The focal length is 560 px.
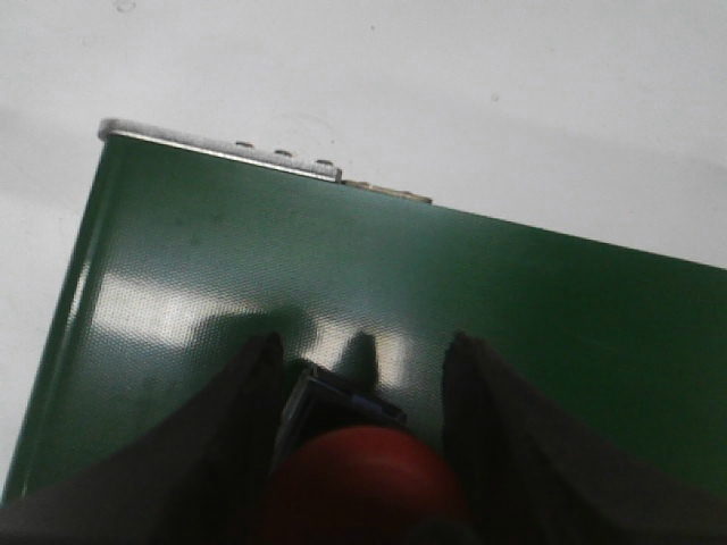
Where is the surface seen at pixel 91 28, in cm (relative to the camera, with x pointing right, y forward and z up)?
(-12.2, 25.3, 9.9)

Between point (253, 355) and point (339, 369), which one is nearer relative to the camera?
point (253, 355)

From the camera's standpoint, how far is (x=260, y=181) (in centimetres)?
18.6

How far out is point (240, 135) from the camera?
25.4cm

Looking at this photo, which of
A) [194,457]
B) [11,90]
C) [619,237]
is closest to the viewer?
[194,457]

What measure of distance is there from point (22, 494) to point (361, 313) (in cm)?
11.2

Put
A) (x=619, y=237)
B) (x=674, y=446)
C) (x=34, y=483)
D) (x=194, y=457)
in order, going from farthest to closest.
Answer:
(x=619, y=237), (x=674, y=446), (x=34, y=483), (x=194, y=457)

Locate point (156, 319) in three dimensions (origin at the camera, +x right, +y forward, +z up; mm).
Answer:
(-65, 176, -22)

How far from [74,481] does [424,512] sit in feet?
0.182

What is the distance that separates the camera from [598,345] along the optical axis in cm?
19.3

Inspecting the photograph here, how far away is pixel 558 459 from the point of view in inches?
2.71

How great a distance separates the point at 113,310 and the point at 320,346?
0.065 meters

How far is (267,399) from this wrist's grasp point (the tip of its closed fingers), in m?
0.028

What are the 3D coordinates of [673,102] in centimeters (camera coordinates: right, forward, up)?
(16.0, 29.4, 7.6)

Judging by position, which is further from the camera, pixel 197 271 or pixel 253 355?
pixel 197 271

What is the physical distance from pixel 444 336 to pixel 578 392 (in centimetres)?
4.9

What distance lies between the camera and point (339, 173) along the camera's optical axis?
0.190m

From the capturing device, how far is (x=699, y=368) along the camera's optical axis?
7.75 inches

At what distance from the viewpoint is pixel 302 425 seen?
155mm

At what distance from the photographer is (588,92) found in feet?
0.942

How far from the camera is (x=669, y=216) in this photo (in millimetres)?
283

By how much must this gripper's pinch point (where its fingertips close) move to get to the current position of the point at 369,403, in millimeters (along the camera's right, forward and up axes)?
(2, 44, -11)

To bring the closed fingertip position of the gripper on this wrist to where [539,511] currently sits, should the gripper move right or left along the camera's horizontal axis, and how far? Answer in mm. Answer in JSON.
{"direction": "right", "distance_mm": 20}

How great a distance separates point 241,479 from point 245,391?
1.3 centimetres

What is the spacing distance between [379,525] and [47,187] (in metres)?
0.213

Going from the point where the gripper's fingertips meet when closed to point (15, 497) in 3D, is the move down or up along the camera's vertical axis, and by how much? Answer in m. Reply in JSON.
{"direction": "down", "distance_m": 0.039}

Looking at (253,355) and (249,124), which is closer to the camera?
(253,355)
